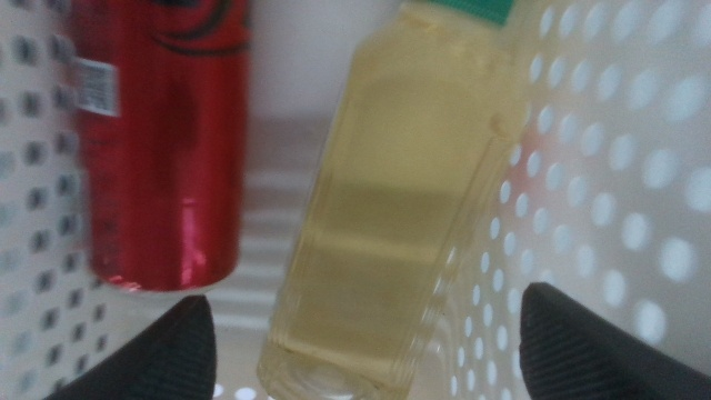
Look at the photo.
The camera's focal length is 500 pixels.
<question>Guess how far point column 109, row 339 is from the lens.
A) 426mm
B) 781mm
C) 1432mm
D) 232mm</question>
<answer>D</answer>
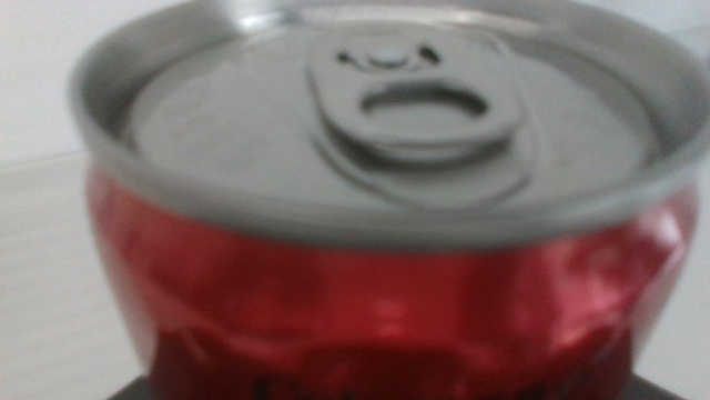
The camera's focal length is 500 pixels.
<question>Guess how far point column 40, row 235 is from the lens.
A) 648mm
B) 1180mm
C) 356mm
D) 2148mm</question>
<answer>C</answer>
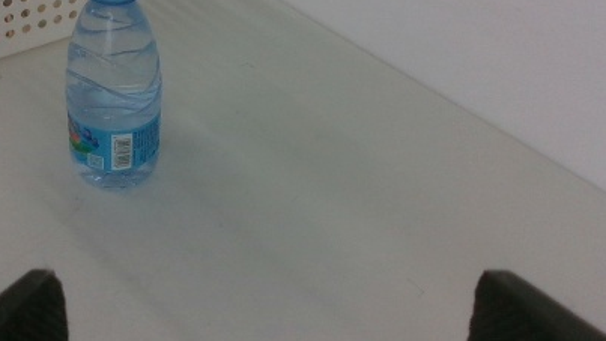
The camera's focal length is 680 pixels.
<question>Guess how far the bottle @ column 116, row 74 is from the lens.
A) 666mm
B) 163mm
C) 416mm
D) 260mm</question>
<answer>C</answer>
